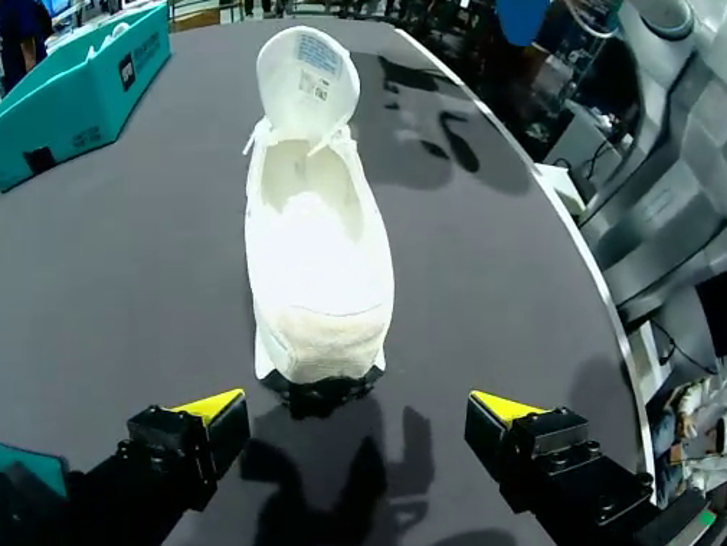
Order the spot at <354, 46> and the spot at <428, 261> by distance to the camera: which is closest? The spot at <428, 261>
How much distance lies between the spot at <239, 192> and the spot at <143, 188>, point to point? Roughly 0.123 metres
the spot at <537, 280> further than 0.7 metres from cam No
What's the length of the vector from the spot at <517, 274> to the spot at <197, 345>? Roughly 0.311 metres
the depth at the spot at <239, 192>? Roughly 0.283 metres
